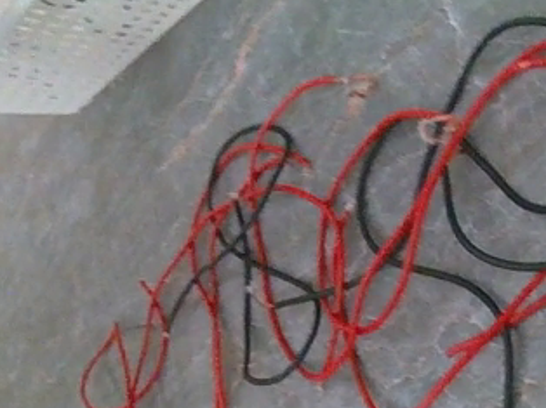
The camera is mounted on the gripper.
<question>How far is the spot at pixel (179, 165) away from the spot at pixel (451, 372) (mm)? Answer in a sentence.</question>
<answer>The distance of the spot at pixel (179, 165) from the spot at pixel (451, 372) is about 264 mm.</answer>
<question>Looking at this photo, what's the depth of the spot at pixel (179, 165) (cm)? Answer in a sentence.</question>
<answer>Looking through the camera, the spot at pixel (179, 165) is about 45.4 cm away.</answer>
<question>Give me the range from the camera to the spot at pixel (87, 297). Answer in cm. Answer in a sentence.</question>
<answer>Along the camera's viewing axis, the spot at pixel (87, 297) is 52.6 cm out.</answer>
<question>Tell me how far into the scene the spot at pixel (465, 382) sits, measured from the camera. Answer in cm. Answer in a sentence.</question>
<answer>The estimated depth of the spot at pixel (465, 382) from the camera is 24.7 cm.</answer>
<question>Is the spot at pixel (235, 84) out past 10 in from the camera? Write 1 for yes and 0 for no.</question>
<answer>1</answer>
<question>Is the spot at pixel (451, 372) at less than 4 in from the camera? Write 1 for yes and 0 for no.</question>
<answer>0</answer>
